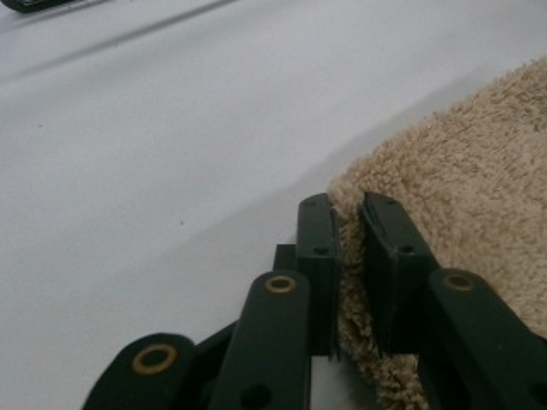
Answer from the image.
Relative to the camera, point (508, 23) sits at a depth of seventeen centimetres.
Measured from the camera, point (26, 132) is twelve centimetres away.
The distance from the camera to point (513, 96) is twelve centimetres.
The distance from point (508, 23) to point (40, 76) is twenty centimetres.
